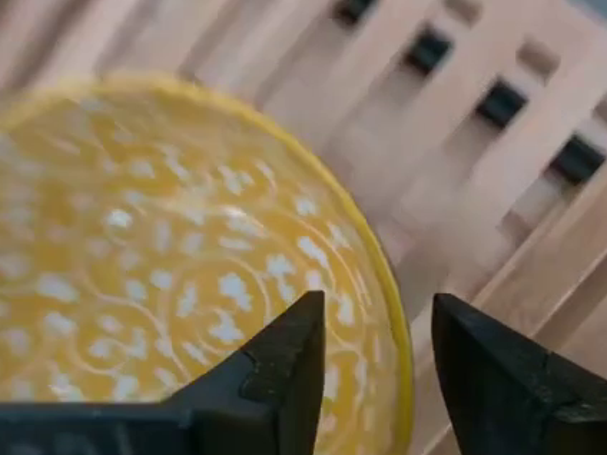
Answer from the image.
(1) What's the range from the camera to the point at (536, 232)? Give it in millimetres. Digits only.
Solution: 133
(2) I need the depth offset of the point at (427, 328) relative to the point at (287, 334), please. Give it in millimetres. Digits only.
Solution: 58
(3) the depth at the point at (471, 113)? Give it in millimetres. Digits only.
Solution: 136
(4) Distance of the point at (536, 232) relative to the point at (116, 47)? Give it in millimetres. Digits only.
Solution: 326
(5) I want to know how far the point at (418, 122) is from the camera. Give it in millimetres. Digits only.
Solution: 138
